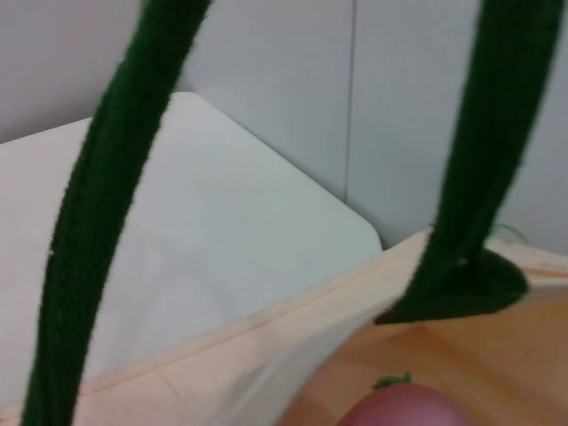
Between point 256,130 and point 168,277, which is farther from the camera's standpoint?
point 256,130

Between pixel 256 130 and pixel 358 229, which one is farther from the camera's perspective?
pixel 256 130

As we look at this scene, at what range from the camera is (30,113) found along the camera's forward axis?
27.19 inches

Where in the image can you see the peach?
(404, 411)

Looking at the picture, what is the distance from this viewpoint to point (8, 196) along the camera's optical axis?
555 millimetres

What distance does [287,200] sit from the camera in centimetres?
53.8

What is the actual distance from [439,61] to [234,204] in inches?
9.66

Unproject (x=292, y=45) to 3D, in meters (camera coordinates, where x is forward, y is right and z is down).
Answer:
(0.512, 0.002, -0.160)

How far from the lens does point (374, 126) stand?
1.507 ft

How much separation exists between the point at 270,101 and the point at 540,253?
331 mm

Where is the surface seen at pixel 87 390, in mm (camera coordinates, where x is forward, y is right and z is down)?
(362, -135, 117)

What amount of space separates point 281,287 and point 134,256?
138 millimetres

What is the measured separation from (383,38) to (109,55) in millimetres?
454

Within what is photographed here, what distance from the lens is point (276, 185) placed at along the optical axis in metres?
0.56

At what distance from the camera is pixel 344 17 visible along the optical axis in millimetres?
437

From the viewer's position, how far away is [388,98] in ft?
1.41

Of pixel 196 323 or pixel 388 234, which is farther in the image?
pixel 388 234

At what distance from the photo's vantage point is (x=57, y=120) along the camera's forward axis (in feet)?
2.35
